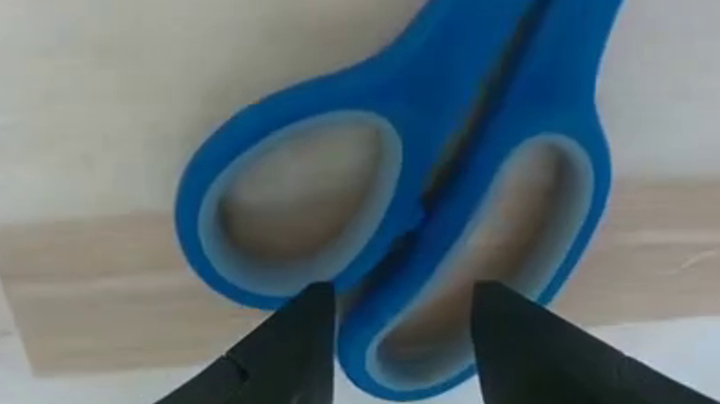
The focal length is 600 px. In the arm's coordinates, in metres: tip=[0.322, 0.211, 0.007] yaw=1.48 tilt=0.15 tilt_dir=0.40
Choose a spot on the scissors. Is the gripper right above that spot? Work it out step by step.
Scissors: pixel (413, 200)
Going straight down, the gripper lands at: (396, 268)
Gap right in the picture ≈ 0.003 m
Gap up in the picture ≈ 0.014 m
Picture right, in the arm's axes = (cos(yaw), sin(yaw)) = (cos(1.48), sin(1.48)) = (0.091, 0.996)
Picture up, in the arm's axes = (-sin(yaw), cos(yaw)) = (-0.996, 0.091)
Move = gap right × picture right + gap up × picture up = 0.003 × (0.091, 0.996) + 0.014 × (-0.996, 0.091) = (-0.014, 0.004) m
New position = tip + move = (0.322, 0.211) + (-0.014, 0.004) = (0.308, 0.215) m
Distance to move = √((-0.014)² + 0.004²) = 0.015 m
Lined up (within 0.02 m)? 0.015 < 0.02, so yes
